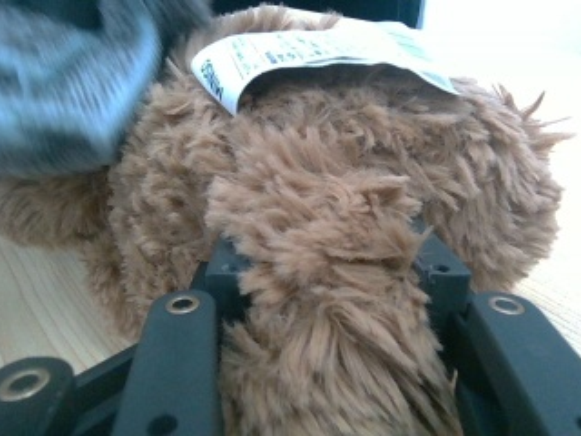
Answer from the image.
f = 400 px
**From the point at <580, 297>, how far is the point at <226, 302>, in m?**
0.178 m

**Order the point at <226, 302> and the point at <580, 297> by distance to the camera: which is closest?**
The point at <226, 302>

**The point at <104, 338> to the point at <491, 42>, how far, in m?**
0.481 m

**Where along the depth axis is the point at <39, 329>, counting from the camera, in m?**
0.185 m

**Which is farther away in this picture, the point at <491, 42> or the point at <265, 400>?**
The point at <491, 42>

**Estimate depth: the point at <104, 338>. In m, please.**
0.179 m

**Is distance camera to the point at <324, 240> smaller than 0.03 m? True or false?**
False

